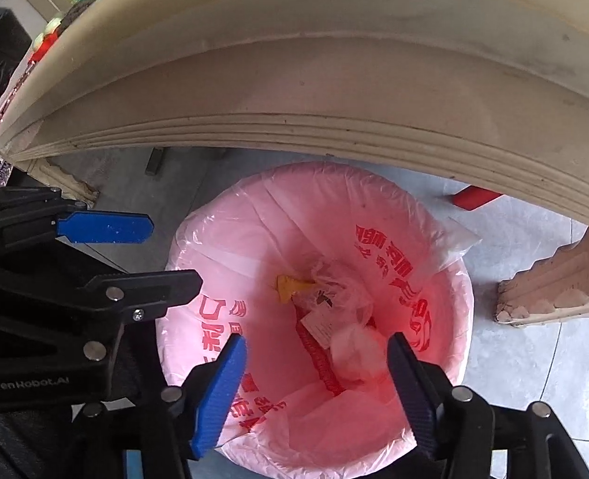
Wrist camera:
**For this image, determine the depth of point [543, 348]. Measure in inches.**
12.5 in

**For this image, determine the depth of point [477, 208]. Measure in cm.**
42.7 cm

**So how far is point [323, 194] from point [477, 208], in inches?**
13.3 in

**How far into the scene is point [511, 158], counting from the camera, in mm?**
84 mm

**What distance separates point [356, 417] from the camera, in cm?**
22.8 cm

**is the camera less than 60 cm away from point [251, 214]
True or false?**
true

